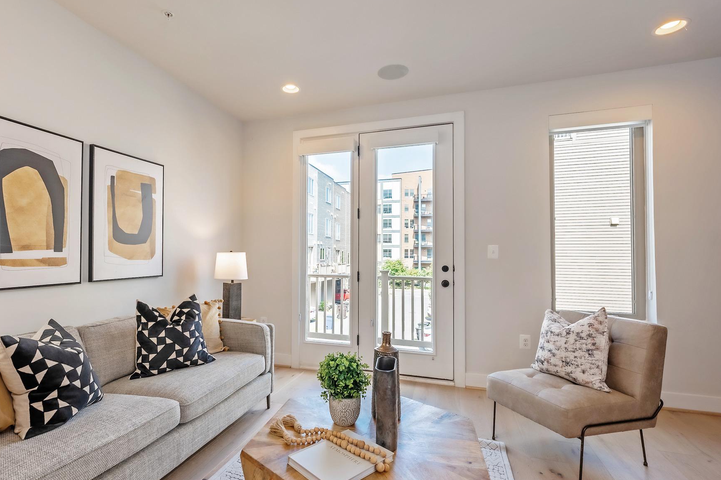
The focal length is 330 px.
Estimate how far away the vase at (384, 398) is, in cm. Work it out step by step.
Edges: (387, 355), (387, 449)
Real size ≈ 40.0 cm
Size in the image = 449 − 355 = 94 px
Depth = focal length × real size / size in the image = 330 × 40.0 / 94 = 140.4 cm
